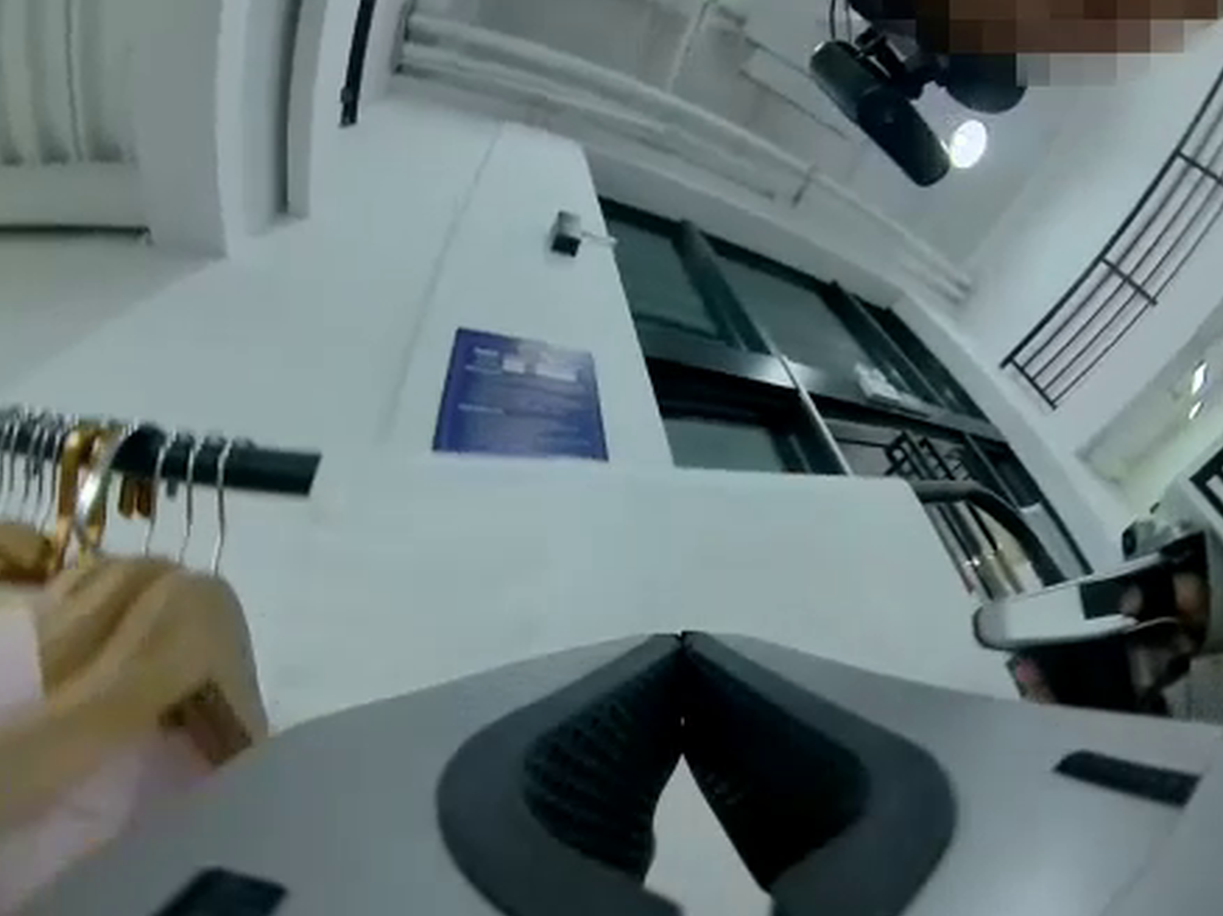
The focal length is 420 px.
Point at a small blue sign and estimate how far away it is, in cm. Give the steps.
Location: (520, 395)
Edges: (443, 388), (601, 411)
Span in pixels = √((601 − 443)² + (411 − 388)²) = 160 px
Actual span ≈ 29.8 cm
Depth = focal length × actual span / span in pixels = 420 × 29.8 / 160 = 78.2 cm
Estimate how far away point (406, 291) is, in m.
0.836
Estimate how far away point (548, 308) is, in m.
1.007
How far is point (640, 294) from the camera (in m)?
2.317
